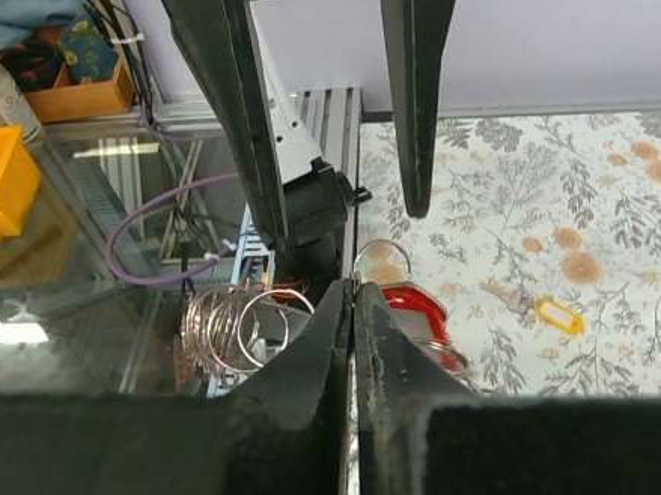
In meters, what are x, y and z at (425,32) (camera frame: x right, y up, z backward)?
(0.022, 0.051, -0.136)

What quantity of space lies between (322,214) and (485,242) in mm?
206

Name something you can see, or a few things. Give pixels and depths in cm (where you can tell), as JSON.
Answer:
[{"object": "red-headed key", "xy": [417, 309], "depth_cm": 57.2}, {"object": "thin metal keyring", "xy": [386, 256]}]

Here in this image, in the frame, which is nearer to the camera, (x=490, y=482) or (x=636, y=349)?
(x=490, y=482)

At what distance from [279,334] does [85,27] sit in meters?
0.585

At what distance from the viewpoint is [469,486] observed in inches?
1.24

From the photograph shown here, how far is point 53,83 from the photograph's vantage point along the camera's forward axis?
0.824 m

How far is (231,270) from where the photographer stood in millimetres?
650

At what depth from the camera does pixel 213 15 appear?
5.05 inches

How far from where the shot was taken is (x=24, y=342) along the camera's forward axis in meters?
0.624

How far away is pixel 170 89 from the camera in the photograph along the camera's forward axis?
839mm

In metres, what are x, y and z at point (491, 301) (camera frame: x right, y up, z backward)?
(0.161, -0.054, -0.583)

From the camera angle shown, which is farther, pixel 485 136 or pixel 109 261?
pixel 485 136

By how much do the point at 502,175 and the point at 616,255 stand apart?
0.159 m

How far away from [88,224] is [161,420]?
740 millimetres

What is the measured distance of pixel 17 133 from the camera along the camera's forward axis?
71.1 centimetres

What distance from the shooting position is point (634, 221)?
62.2 cm
